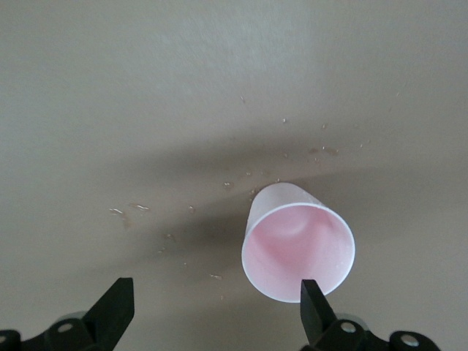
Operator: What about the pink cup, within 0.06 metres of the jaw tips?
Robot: nope
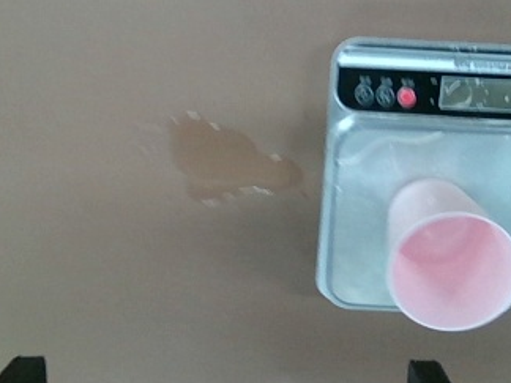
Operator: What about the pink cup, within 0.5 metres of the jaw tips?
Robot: yep
